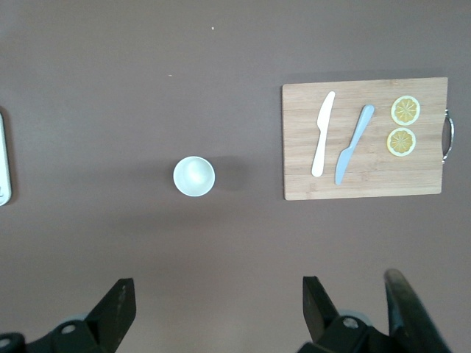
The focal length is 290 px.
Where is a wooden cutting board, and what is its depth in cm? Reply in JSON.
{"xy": [377, 173], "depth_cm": 59.1}
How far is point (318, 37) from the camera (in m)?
0.567
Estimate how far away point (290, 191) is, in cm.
59.9
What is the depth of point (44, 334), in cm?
66.6
